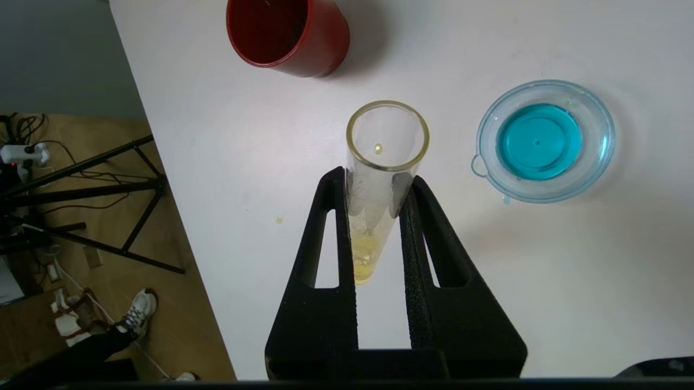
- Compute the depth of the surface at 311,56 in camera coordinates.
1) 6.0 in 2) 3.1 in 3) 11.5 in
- 3
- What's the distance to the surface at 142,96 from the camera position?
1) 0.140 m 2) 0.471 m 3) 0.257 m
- 2
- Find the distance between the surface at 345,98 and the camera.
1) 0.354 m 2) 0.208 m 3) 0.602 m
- 1
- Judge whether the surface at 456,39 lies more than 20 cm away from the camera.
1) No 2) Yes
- 2
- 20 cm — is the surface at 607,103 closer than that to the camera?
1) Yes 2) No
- 2
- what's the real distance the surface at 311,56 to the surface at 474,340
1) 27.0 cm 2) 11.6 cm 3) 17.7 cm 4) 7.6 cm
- 1
